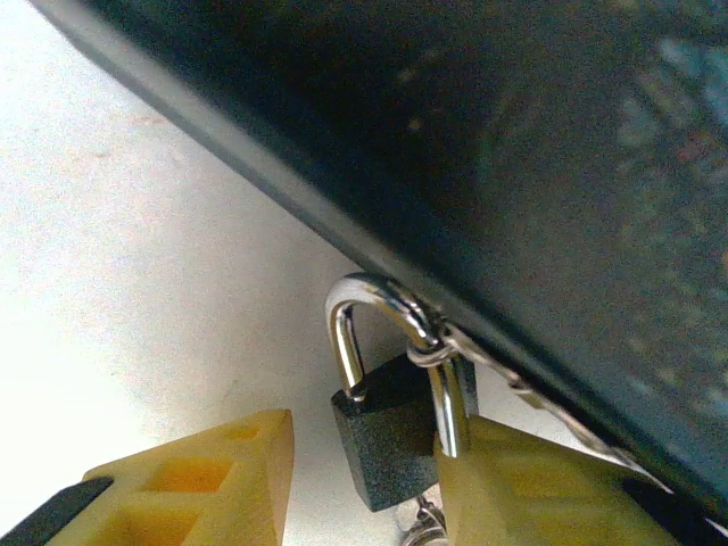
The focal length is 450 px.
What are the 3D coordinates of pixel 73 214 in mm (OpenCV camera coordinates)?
(-56, -11, 86)

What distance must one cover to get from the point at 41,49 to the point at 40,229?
0.033 metres

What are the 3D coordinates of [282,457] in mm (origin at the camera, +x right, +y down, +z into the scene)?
(-15, 36, 85)

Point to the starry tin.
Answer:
(512,171)

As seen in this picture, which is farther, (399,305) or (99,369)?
(99,369)

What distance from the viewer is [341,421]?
89 mm

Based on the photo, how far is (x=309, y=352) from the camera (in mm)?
100

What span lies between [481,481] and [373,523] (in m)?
0.055

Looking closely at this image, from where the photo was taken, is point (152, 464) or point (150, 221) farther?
point (150, 221)

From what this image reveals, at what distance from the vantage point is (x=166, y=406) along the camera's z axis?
0.094 m

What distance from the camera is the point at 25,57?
8.1 centimetres

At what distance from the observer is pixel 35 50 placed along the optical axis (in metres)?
0.081

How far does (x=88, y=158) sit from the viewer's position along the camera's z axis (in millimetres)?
85

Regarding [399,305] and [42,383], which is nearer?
[399,305]

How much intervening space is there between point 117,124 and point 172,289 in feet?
0.111

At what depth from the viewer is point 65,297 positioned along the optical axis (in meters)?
0.087

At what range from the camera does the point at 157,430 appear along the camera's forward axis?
94 mm

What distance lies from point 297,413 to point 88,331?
4.7 centimetres
